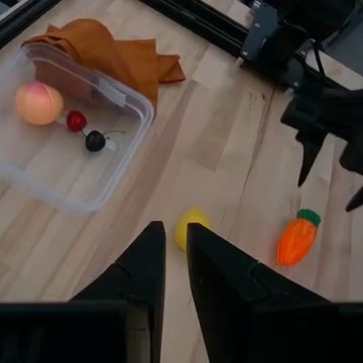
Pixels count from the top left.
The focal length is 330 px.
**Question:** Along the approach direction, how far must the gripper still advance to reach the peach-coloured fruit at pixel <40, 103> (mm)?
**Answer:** 278 mm forward.

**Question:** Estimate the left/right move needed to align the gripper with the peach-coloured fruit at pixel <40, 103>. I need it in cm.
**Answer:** 13.1 cm to the left, approximately.

